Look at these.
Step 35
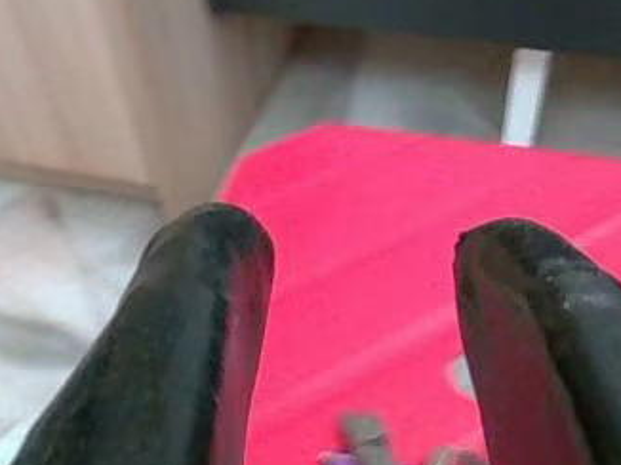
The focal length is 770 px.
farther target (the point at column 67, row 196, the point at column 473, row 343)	The point at column 67, row 196.
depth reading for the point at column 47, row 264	93.3 cm.
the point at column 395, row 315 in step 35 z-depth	29.8 cm.
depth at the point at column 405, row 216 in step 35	33.7 cm.
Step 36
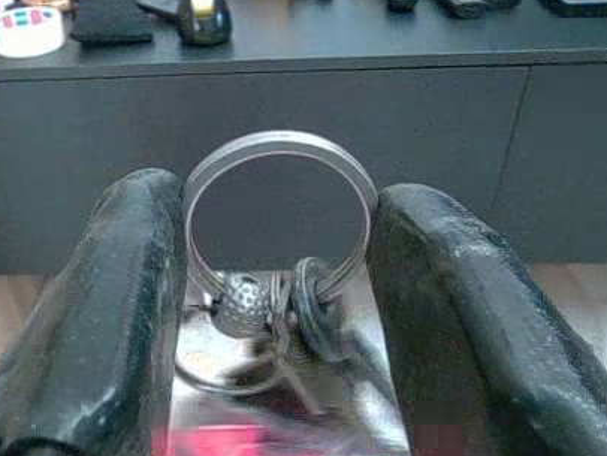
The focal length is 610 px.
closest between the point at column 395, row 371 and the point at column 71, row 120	The point at column 395, row 371.
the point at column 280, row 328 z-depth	10.2 cm.
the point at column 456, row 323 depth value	6.5 cm.
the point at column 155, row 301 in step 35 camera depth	7.0 cm.
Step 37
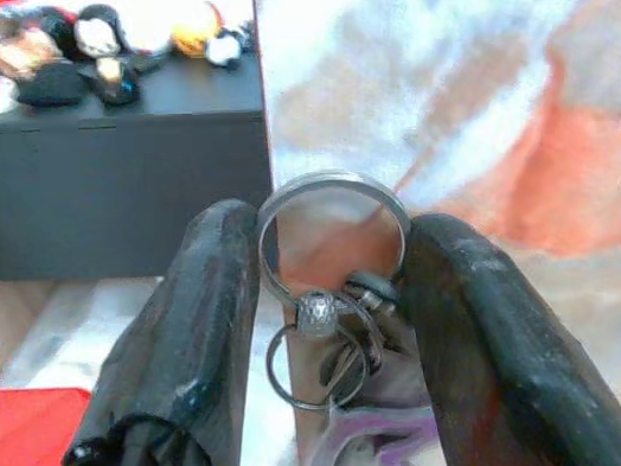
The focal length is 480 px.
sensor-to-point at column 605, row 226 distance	10.4 cm.
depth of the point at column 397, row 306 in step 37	10.3 cm.
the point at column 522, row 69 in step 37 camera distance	9.4 cm.
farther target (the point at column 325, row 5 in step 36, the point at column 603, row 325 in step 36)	The point at column 603, row 325 in step 36.
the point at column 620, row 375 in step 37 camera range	12.2 cm.
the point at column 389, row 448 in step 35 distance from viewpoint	25.1 cm.
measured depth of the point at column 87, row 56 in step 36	73.6 cm.
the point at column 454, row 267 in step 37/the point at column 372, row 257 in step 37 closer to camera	The point at column 454, row 267 in step 37.
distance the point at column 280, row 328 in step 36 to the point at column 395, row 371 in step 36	2.4 cm.
